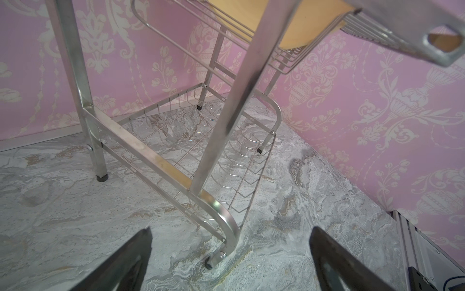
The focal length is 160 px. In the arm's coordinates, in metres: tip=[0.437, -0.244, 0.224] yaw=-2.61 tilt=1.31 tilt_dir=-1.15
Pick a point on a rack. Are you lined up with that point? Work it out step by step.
Rack: at (196, 149)
Where the gripper would land if it went straight down: below the image
Gap right in the image ≈ -0.004 m
Gap up in the image ≈ 0.255 m
Image right, in the arm's axes = (cos(yaw), sin(yaw)) = (cos(-2.61), sin(-2.61)) = (-0.862, -0.507)
Image up, in the arm's axes = (-sin(yaw), cos(yaw)) = (0.507, -0.862)
Move = gap right × image right + gap up × image up = -0.004 × (-0.862, -0.507) + 0.255 × (0.507, -0.862) = (0.133, -0.218) m
New position = tip + move = (0.437, -0.244) + (0.133, -0.218) = (0.570, -0.462) m
Distance to move = √(0.133² + (-0.218)²) = 0.255 m
Lined up (within 0.02 m)? 0.255 ≥ 0.02, so no
